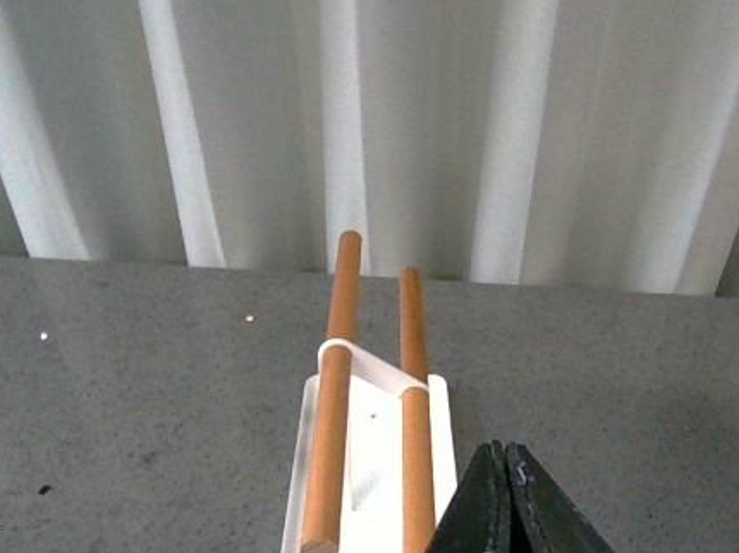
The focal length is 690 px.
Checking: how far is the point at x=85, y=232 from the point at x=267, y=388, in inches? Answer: 10.9 in
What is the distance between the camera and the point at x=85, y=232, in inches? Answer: 27.0 in
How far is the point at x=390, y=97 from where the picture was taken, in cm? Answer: 57.3 cm
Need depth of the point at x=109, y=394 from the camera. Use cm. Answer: 52.9 cm
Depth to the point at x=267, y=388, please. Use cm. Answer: 53.0 cm
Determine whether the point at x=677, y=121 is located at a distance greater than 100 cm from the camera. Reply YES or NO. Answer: NO
